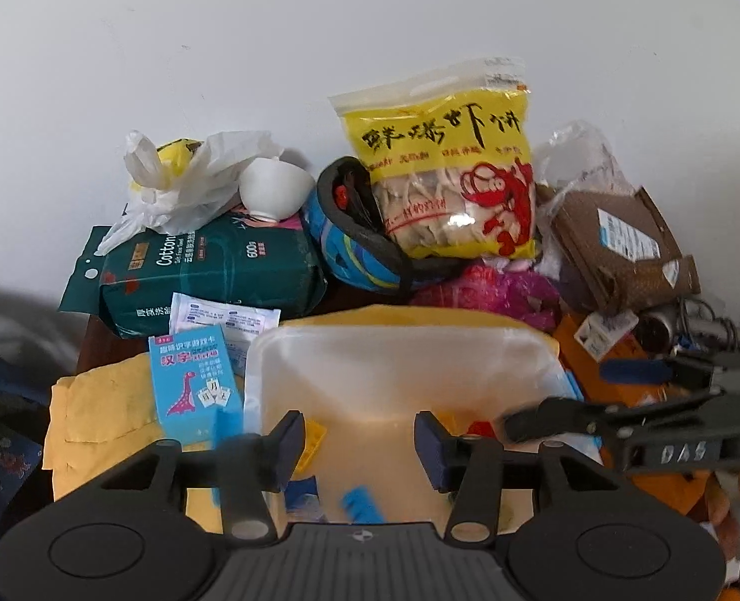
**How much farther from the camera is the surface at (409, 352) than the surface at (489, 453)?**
Roughly 0.224 m.

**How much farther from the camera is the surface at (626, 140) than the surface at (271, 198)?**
Roughly 0.153 m.

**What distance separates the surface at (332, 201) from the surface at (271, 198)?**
0.075 m

